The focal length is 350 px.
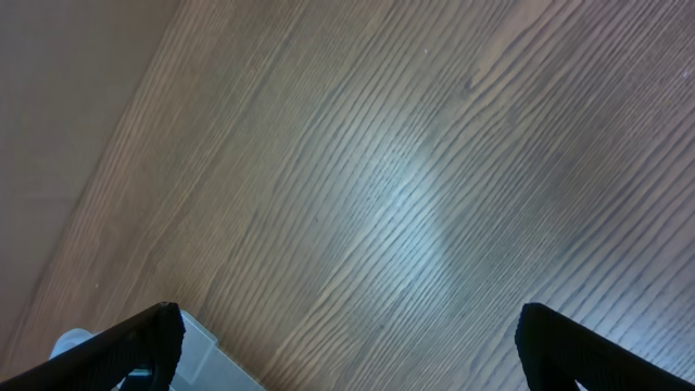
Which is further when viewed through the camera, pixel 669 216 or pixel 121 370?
pixel 669 216

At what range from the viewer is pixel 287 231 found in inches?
16.09

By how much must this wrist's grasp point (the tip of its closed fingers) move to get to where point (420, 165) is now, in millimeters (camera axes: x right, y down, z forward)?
(78, -64, 265)

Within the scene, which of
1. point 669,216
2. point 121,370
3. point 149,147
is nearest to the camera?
point 121,370

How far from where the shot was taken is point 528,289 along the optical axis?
32.9cm

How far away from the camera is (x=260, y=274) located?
1.379ft

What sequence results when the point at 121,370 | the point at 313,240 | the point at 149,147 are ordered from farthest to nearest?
the point at 149,147, the point at 313,240, the point at 121,370

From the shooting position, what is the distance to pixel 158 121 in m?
0.469

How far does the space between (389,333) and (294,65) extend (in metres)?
0.315

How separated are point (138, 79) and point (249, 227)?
0.860 feet

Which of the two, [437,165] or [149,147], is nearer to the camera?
[437,165]

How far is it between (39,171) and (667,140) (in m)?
0.687

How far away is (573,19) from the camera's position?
12.39 inches

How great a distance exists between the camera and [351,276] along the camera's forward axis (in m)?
0.384

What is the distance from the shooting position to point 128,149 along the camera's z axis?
487mm

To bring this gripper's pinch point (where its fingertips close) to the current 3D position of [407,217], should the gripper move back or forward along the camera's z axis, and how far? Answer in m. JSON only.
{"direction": "forward", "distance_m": 0.269}

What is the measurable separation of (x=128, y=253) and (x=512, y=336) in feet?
1.603

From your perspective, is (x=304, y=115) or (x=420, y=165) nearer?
(x=420, y=165)

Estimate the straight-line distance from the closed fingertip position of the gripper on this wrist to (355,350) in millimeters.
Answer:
319

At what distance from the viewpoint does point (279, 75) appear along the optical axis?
1.346 ft

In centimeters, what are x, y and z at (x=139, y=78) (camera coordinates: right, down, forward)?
(-27.9, -15.7, 47.6)

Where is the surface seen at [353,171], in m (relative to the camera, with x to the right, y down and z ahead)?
(0.010, -0.025, 0.382)

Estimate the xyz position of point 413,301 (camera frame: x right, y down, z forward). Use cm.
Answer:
(7.1, 11.1, 36.3)

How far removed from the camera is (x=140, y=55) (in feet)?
1.519

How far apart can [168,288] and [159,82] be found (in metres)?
0.276

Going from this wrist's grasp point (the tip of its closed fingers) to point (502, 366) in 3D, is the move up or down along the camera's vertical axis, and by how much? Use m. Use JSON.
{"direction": "down", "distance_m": 0.131}

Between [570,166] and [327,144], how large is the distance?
23.8 centimetres
